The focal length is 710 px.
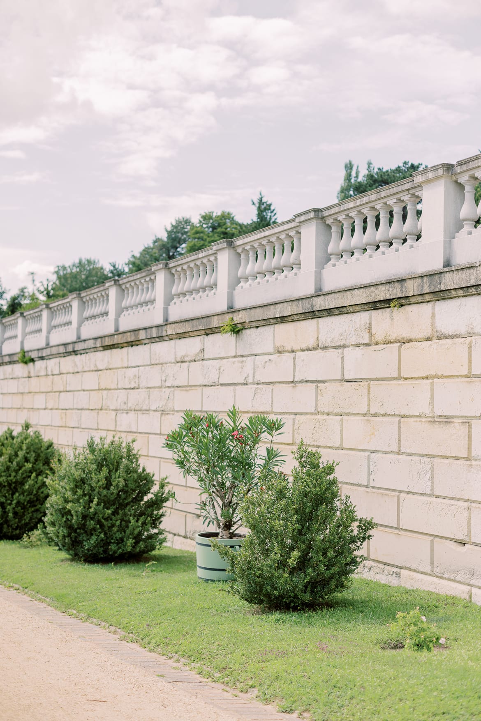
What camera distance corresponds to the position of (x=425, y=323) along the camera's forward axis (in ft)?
24.1

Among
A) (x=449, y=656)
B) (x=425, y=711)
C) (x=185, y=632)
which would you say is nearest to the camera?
(x=425, y=711)

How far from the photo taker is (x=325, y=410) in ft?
28.4

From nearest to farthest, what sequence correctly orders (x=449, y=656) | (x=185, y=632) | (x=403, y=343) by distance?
1. (x=449, y=656)
2. (x=185, y=632)
3. (x=403, y=343)

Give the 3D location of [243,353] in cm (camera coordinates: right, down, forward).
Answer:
(5, -9, 1023)

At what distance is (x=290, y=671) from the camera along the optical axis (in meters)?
4.88

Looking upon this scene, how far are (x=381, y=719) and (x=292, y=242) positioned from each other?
7376 mm

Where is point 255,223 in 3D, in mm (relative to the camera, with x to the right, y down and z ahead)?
(905, -8492, 44312)

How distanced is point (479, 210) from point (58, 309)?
514 inches

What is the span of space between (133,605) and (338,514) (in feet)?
8.08

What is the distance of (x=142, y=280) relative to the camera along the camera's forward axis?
1369 centimetres

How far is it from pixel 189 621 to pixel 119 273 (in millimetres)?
58063

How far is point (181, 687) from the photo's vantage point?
491cm

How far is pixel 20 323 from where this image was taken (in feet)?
67.1

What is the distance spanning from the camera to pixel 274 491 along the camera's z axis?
6.88 metres

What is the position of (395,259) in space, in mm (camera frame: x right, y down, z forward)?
(1705, -1118, 7867)

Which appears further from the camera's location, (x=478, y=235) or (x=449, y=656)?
(x=478, y=235)

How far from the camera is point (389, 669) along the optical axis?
188 inches

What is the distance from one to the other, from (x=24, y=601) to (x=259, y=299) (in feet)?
16.2

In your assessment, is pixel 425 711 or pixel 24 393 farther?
pixel 24 393

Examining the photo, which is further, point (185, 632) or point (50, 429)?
point (50, 429)

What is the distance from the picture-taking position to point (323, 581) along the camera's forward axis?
6.59 metres

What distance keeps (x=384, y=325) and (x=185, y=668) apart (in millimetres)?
4188
